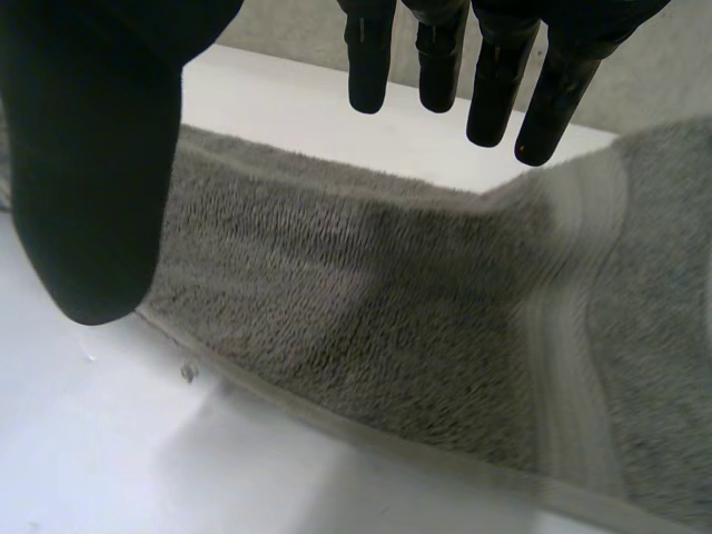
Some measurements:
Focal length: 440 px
the surface at <651, 98> camera range:
55 cm.
the surface at <672, 112> distance from lens:
55 cm.
viewer distance to the surface at <672, 101>:
54 cm.
measured distance the surface at <402, 49> to the surface at <250, 79>:
23 cm.
the surface at <310, 61> depth estimate:
74 cm.
camera range to the surface at <296, 73>:
67 cm.
